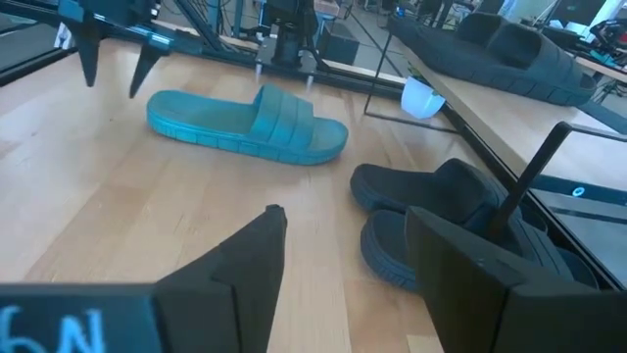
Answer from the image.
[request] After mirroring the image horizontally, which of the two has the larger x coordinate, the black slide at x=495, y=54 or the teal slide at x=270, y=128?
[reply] The teal slide.
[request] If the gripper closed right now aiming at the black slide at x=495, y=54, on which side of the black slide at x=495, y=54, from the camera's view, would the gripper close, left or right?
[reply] Left.
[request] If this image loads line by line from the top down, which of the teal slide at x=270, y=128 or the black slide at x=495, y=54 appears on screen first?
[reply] The black slide.
